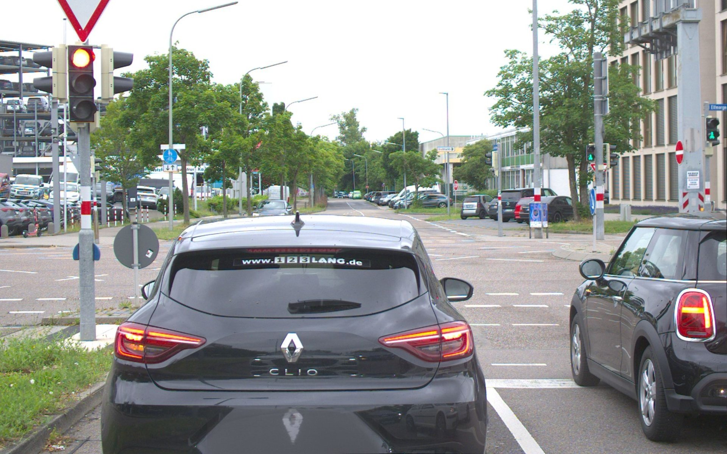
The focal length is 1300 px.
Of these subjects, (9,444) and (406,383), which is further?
(9,444)

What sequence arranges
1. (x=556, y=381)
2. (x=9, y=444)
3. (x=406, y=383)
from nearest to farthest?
(x=406, y=383)
(x=9, y=444)
(x=556, y=381)

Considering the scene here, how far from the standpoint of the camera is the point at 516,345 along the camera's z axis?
14.0 m

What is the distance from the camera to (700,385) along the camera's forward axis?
25.0ft

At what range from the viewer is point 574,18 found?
59931mm

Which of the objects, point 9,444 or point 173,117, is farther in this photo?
point 173,117

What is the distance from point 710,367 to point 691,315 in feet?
1.03

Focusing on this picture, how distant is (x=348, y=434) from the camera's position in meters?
5.39

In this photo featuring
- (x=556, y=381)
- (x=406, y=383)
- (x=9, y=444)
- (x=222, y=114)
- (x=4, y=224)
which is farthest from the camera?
(x=222, y=114)

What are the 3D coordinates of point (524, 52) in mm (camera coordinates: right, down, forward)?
(7450, -7693, 58915)

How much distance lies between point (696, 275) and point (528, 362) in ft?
14.9

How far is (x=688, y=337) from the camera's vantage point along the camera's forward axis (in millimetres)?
7432

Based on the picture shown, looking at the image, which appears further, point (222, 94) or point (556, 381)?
point (222, 94)

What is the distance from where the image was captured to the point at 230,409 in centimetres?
529

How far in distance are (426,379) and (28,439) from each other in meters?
3.11

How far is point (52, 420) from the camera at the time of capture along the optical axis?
836 cm

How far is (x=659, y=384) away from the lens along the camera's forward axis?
26.4 ft

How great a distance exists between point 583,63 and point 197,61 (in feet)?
55.0

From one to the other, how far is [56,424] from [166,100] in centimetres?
4757

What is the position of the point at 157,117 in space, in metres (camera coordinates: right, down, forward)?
(-8.60, -4.42, 54.81)

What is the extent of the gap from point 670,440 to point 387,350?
10.0ft

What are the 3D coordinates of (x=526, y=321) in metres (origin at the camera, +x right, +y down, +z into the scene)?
(2.11, 1.26, 16.64)

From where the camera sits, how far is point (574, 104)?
2241 inches
